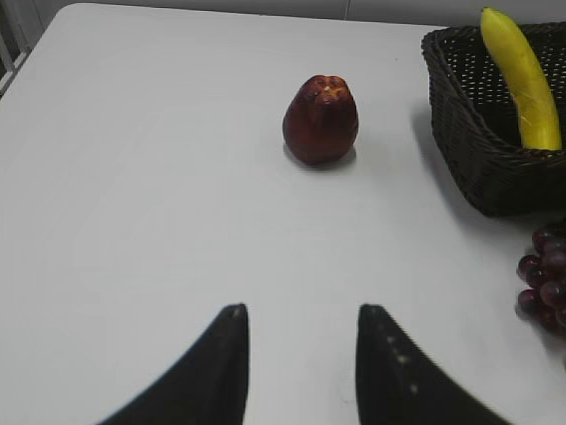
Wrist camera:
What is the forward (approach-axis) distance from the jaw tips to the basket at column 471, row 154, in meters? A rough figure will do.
0.29 meters in the pointing direction.
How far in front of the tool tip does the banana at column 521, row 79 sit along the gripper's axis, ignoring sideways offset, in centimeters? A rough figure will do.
33 centimeters.
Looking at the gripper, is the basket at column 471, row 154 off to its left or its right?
Right, as far as I can tell.
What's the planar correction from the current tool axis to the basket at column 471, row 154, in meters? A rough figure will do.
You'd move 0.14 meters to the right and 0.03 meters down.
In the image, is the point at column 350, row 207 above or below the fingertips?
In the image, the point at column 350, row 207 is above the fingertips.
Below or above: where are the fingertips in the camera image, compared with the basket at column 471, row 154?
In the camera image, the fingertips are below the basket at column 471, row 154.
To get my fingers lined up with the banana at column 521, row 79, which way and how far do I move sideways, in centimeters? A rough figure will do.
It comes to 19 centimeters to the right.
